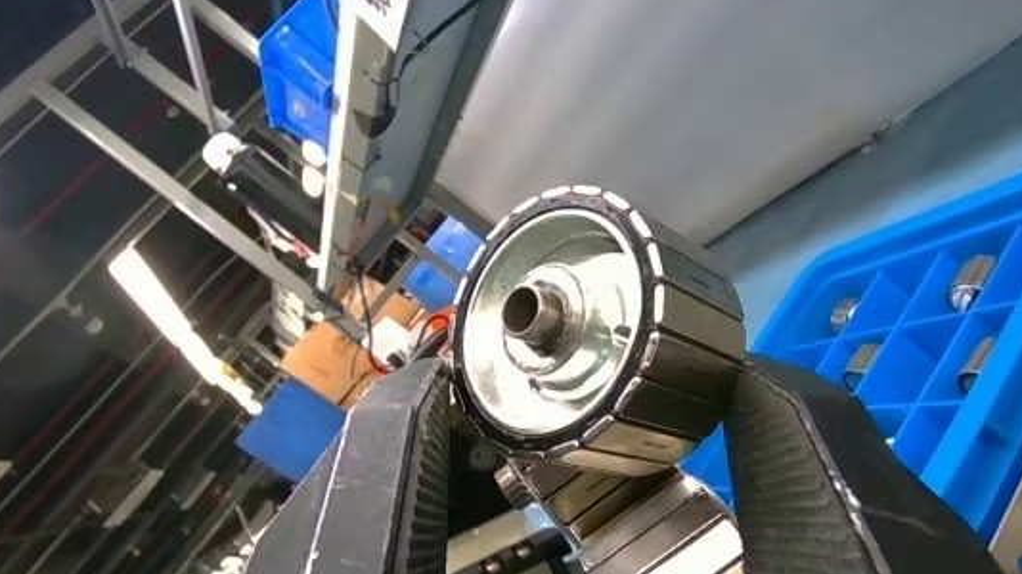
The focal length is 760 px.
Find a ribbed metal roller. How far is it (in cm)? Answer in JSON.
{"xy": [599, 337], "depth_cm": 9.8}
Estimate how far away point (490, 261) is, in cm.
11.7
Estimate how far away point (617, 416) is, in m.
0.092
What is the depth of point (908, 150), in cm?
68.1
